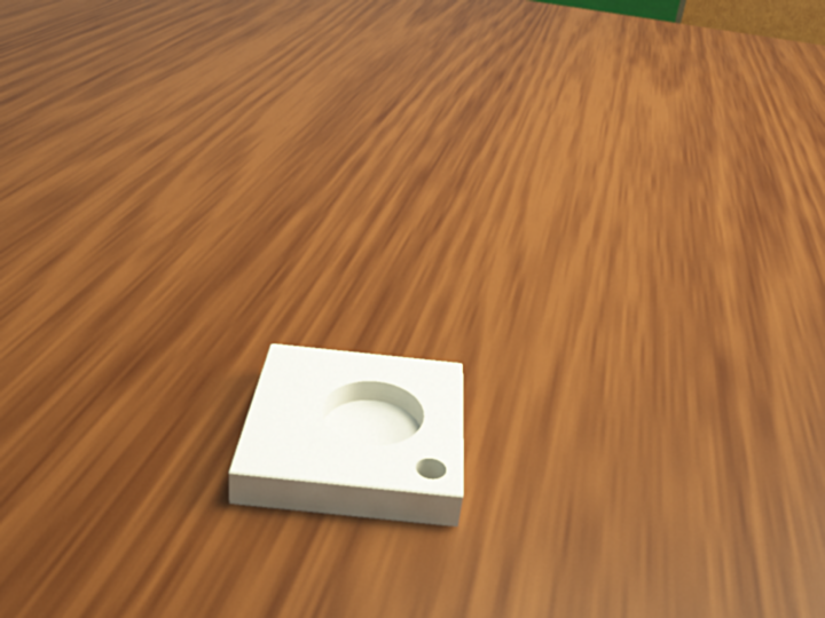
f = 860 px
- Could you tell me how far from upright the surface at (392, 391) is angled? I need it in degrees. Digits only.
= 0
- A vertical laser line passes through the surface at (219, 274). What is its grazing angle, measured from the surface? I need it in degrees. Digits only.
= 90
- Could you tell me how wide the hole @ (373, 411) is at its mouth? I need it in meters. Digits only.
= 0.035
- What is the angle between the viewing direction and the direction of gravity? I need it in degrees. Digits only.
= 58
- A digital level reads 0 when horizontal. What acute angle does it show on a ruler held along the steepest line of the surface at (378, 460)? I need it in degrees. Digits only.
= 0
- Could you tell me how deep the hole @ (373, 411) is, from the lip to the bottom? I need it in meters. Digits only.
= 0.009
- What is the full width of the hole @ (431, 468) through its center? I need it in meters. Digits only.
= 0.010
